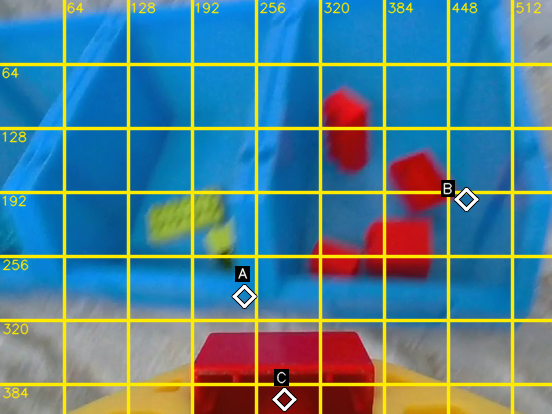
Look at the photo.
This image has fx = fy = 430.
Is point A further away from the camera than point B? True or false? False.
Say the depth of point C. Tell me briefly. Somewhere near 70mm.
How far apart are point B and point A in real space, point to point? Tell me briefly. approx 188mm
